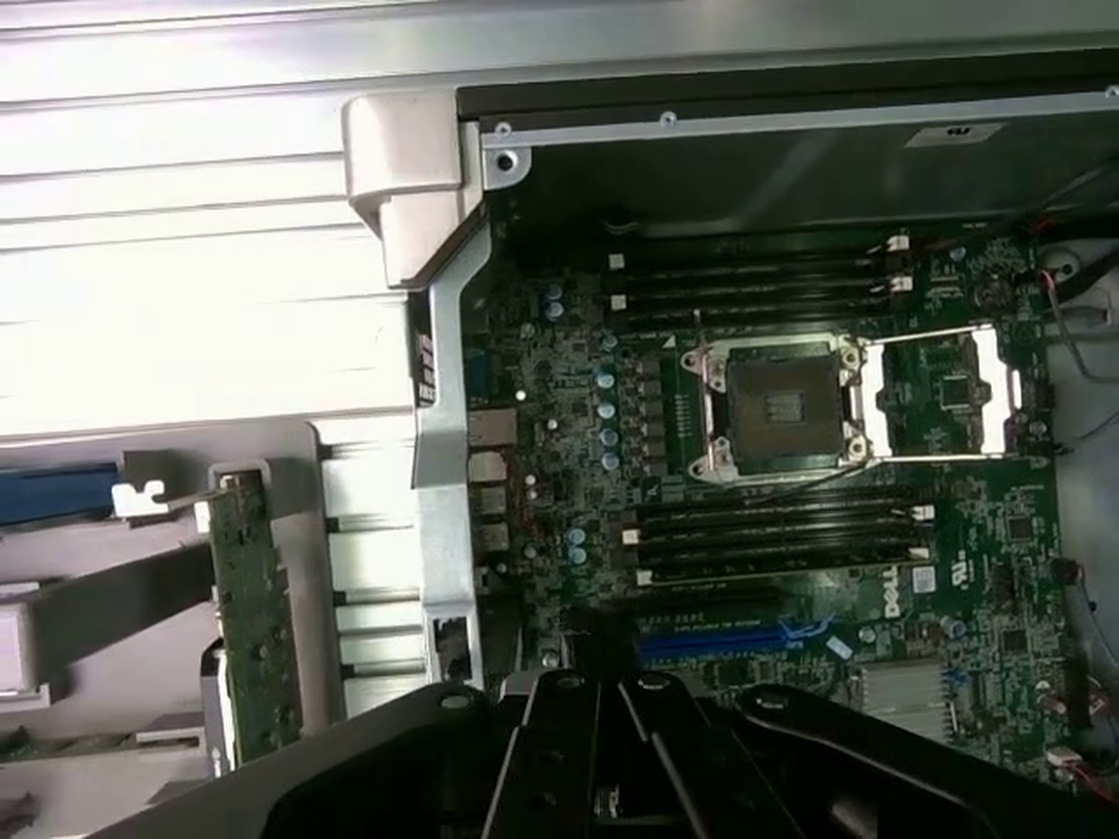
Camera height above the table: 374 millimetres
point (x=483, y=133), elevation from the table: 167 millimetres
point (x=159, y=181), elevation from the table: 0 millimetres
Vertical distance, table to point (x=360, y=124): 168 millimetres
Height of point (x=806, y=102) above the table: 166 millimetres
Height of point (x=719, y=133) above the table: 164 millimetres
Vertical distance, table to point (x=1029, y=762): 18 millimetres
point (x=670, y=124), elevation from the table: 166 millimetres
